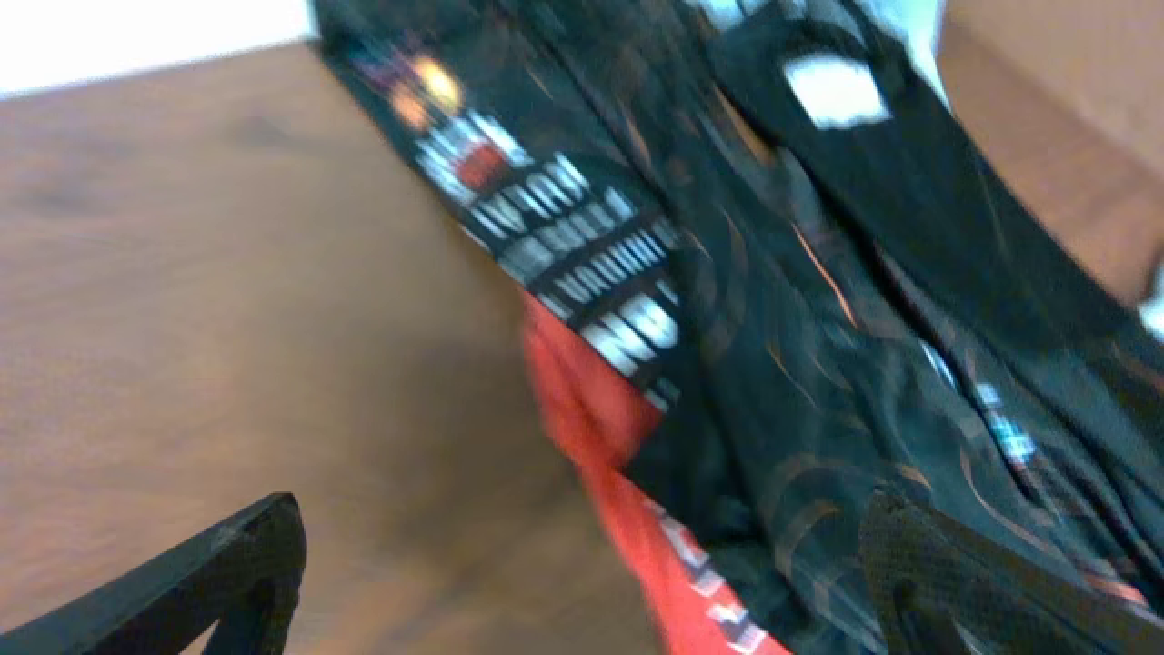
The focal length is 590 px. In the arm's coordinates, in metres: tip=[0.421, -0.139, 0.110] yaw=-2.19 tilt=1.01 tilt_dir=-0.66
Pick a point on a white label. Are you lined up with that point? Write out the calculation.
White label: pixel (830, 80)
Going straight down, the gripper lands at: (555, 629)
Gap right in the image ≈ 0.142 m
Gap up in the image ≈ 0.264 m
Image right, in the arm's axes = (cos(yaw), sin(yaw)) = (cos(-2.19), sin(-2.19)) = (-0.580, -0.814)
Image up, in the arm's axes = (-sin(yaw), cos(yaw)) = (0.814, -0.580)
Move = gap right × image right + gap up × image up = 0.142 × (-0.580, -0.814) + 0.264 × (0.814, -0.580) = (0.133, -0.269) m
Goal = tip + move = (0.421, -0.139) + (0.133, -0.269) = (0.554, -0.408) m
Length of the move = √(0.133² + (-0.269)²) = 0.300 m
Lined up (within 0.02 m)? 0.300 ≥ 0.02, so no
